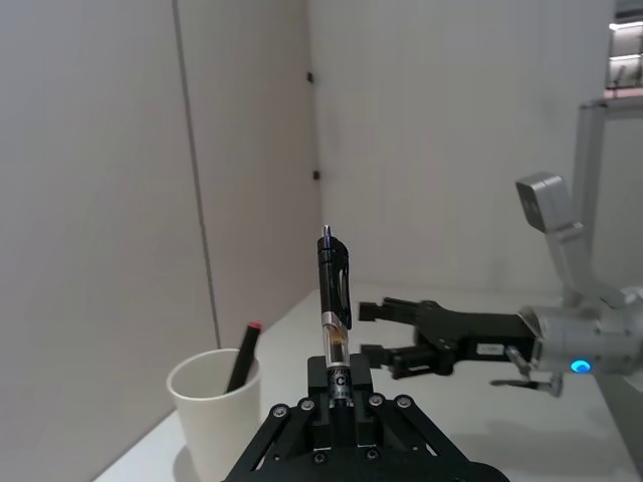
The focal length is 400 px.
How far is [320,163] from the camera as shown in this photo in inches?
34.28

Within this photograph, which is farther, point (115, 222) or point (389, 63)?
point (389, 63)

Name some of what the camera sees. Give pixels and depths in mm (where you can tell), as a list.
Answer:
- white paper cup (216, 407): 333 mm
- clear barrel (337, 346)

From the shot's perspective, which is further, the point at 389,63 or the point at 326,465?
the point at 389,63

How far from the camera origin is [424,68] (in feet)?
2.48

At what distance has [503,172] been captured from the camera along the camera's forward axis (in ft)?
2.48

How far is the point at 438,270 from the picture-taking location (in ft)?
2.77

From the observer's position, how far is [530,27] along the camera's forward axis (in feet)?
2.24

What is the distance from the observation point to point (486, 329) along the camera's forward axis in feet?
1.12

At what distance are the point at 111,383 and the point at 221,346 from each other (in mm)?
186

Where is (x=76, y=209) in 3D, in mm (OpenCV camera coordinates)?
(-231, -25, 368)

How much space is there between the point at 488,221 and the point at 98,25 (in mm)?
705

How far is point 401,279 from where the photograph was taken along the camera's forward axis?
2.878ft

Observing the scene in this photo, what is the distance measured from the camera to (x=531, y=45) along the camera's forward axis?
0.69m

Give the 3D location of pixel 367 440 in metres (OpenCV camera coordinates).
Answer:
(0.016, 0.074, 0.143)

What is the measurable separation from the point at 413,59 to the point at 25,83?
639 mm

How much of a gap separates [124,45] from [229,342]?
1.345 ft

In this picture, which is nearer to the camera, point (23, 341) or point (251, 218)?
point (23, 341)
